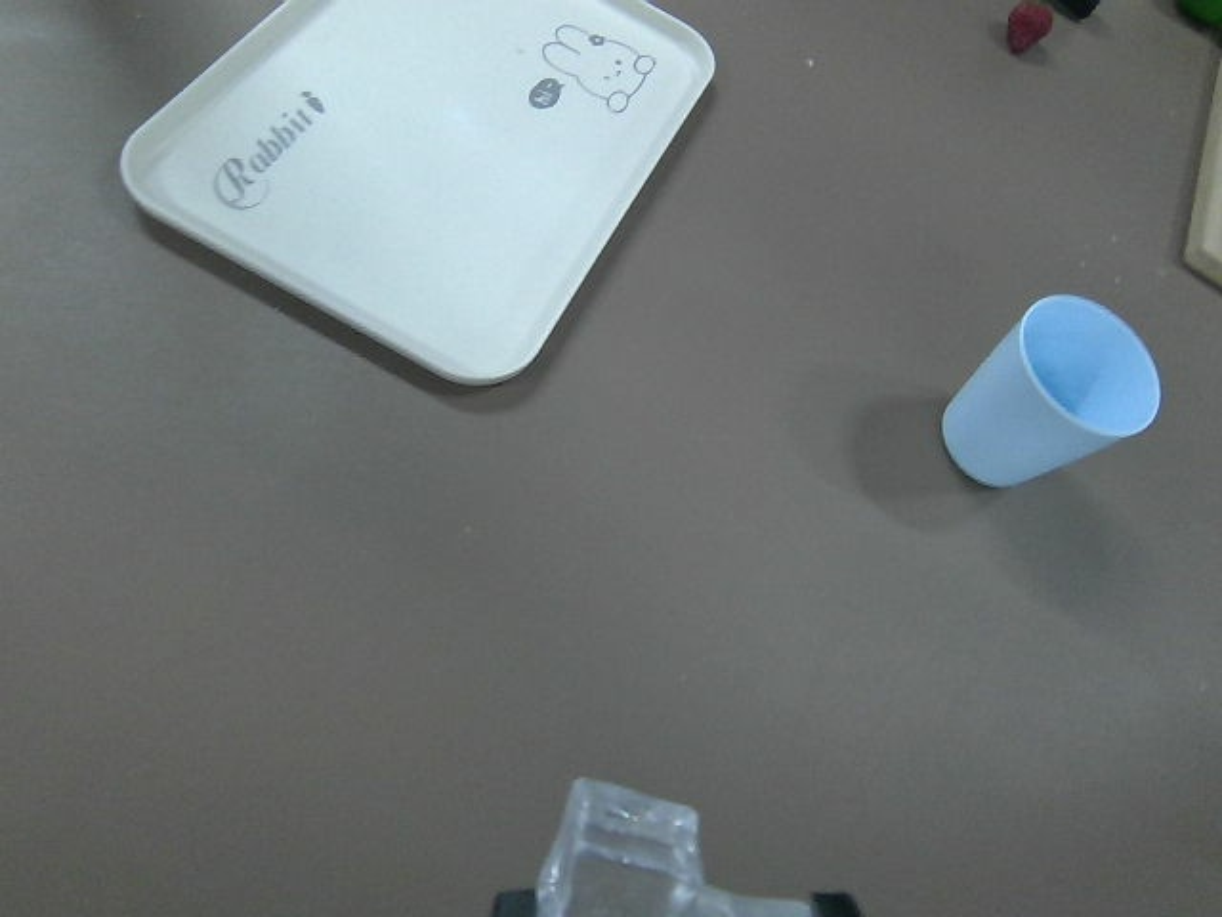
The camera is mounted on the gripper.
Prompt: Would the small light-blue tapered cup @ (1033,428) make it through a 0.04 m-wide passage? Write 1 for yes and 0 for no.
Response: 0

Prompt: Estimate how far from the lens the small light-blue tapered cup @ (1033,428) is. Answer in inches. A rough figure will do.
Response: 17

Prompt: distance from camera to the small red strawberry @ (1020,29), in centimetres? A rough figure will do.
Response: 66

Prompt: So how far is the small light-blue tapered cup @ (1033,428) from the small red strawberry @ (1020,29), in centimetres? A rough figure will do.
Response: 40

